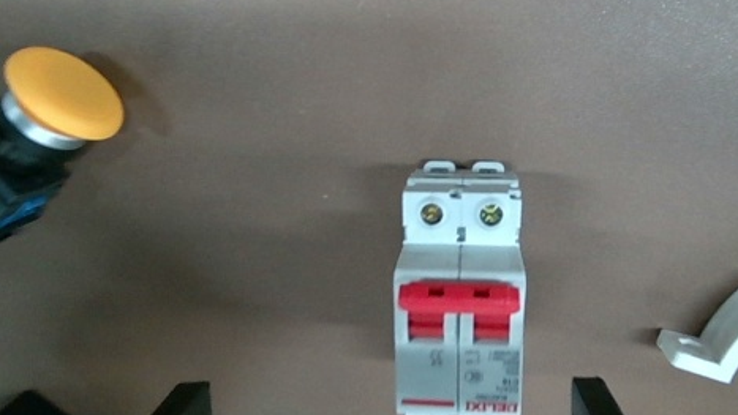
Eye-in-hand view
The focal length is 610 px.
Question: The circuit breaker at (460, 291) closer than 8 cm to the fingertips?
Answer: Yes.

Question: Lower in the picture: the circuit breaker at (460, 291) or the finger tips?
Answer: The finger tips.

